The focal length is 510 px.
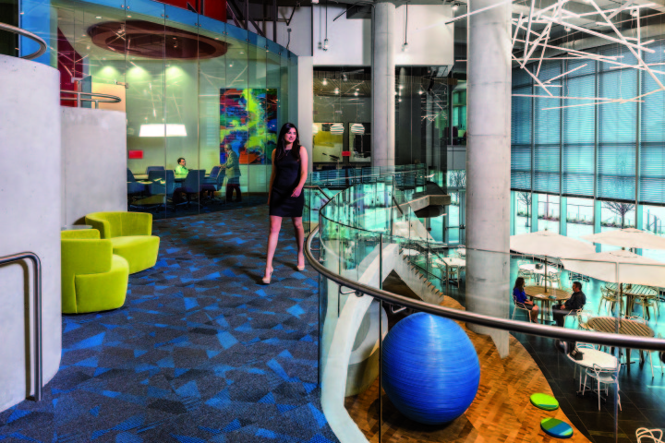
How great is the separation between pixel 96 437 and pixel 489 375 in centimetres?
224

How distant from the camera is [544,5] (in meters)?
19.0

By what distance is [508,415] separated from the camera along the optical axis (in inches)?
114

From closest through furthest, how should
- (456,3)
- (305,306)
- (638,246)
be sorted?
1. (305,306)
2. (638,246)
3. (456,3)

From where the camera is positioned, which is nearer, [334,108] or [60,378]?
[60,378]

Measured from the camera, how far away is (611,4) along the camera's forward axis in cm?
1733

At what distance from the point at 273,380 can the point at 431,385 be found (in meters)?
1.37

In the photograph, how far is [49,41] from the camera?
10.2 m

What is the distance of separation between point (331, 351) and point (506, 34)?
6.63 m

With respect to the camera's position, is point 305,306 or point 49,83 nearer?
point 49,83

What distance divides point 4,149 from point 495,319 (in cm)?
307

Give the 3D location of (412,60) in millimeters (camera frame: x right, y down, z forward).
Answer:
(3159, -6373, 20266)

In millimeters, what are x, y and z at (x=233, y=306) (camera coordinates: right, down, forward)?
(-1044, 898, 5387)

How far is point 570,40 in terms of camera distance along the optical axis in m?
21.2

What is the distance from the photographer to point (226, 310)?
5.27 m

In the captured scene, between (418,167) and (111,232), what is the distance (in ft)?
44.9

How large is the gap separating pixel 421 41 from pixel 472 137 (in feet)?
43.2

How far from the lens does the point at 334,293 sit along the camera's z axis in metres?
3.35

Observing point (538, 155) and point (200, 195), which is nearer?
point (200, 195)

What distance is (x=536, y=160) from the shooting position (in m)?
24.0

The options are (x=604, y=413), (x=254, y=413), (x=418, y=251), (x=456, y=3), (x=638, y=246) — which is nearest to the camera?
(x=604, y=413)

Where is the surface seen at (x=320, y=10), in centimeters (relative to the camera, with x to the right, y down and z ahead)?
(-48, -806, 1958)

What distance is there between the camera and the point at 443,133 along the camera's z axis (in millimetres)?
24234
